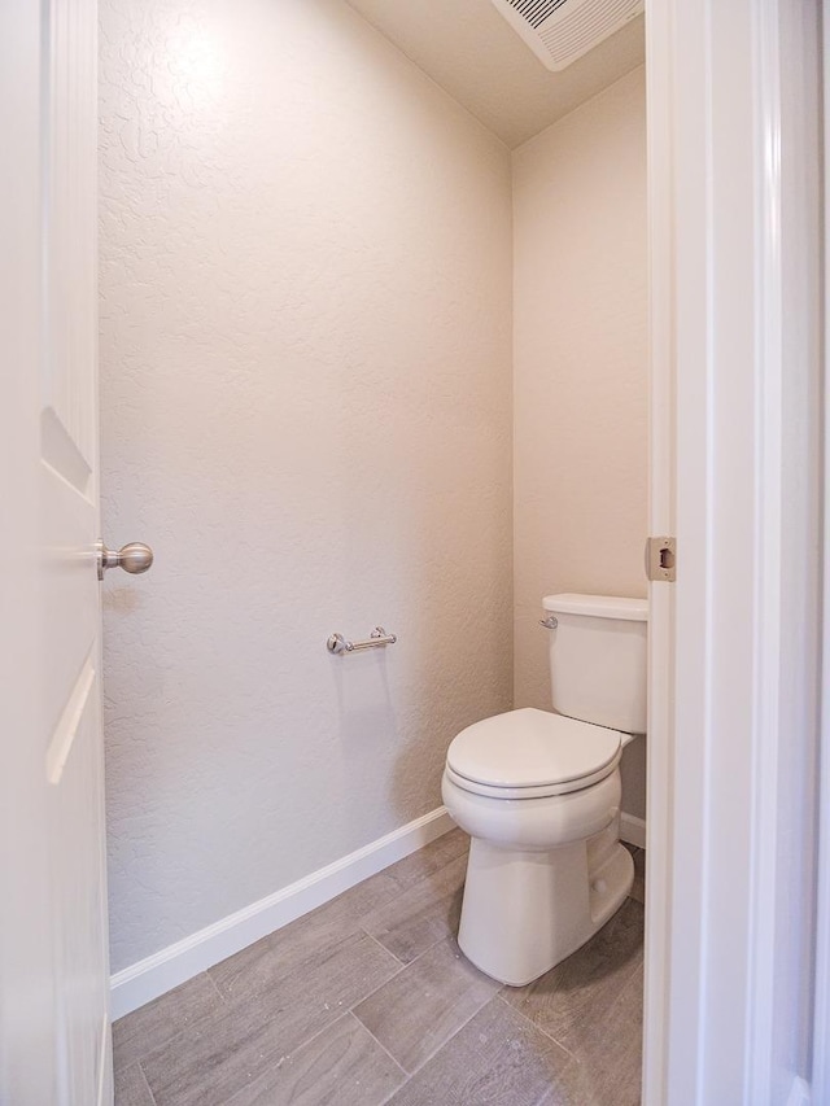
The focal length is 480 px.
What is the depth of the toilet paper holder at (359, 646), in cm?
135.2
